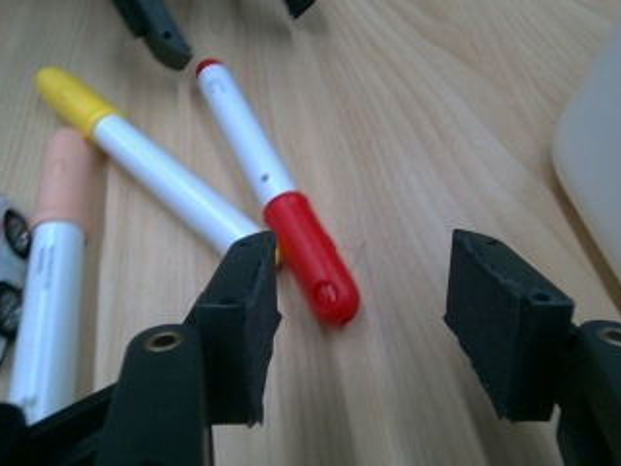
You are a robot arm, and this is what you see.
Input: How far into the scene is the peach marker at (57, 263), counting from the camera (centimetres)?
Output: 13.1 centimetres
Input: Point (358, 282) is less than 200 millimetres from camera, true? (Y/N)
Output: Y
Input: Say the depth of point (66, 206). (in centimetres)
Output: 14.3 centimetres
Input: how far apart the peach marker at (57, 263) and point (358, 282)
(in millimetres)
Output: 95 millimetres
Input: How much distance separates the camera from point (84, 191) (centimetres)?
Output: 15.2 centimetres
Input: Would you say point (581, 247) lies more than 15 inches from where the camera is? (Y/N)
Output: N
